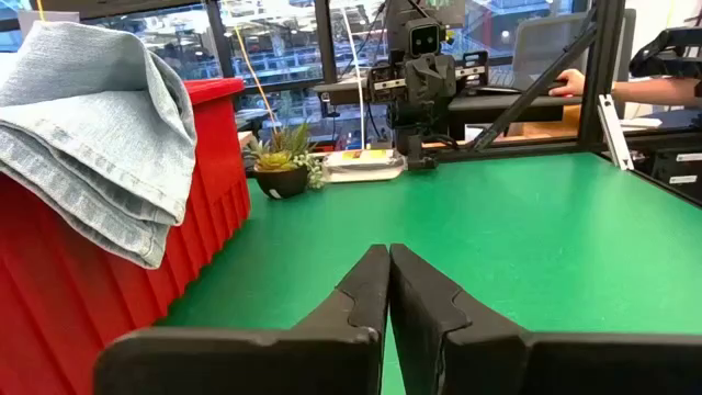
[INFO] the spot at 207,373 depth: 0.036 m
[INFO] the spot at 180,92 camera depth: 0.296 m
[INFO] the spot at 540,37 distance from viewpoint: 1.645 m
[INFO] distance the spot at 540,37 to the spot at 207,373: 1.996 m
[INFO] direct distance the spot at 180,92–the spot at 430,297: 0.298 m
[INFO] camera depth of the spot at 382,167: 0.666 m
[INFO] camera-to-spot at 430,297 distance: 0.072 m
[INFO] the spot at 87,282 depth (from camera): 0.259 m
